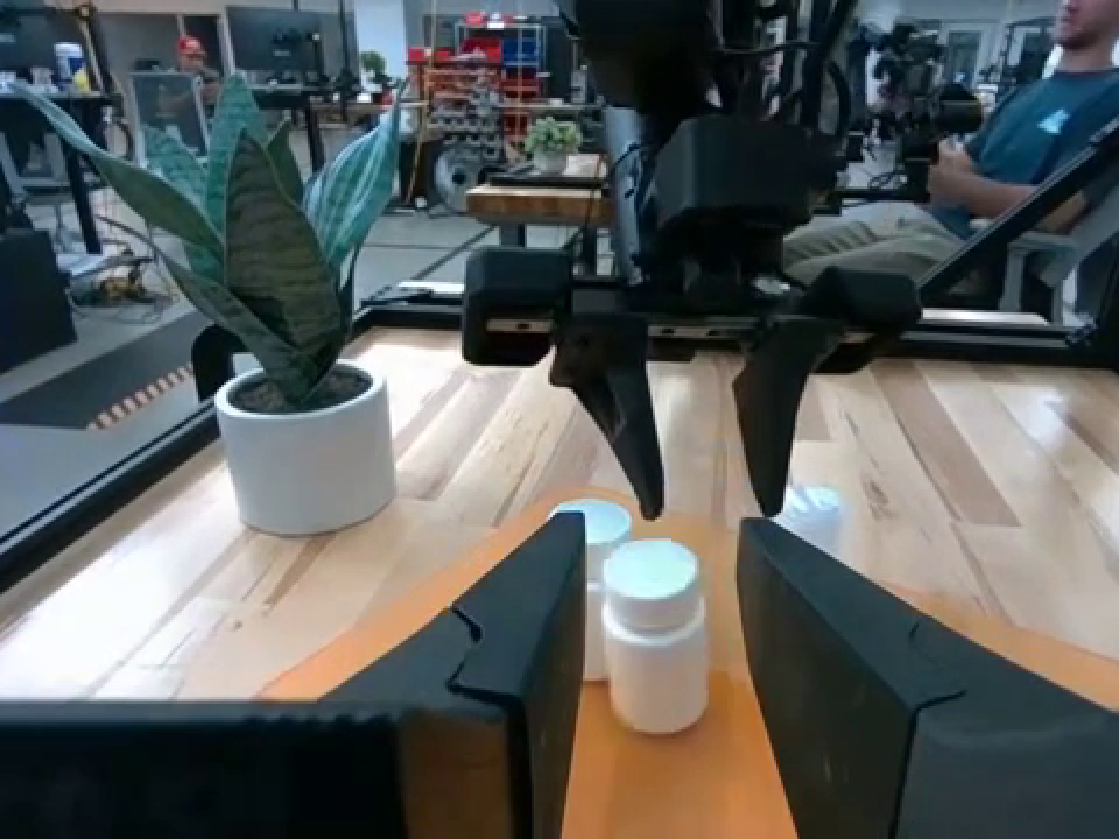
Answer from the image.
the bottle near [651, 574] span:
7.6cm
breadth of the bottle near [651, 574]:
3.8cm
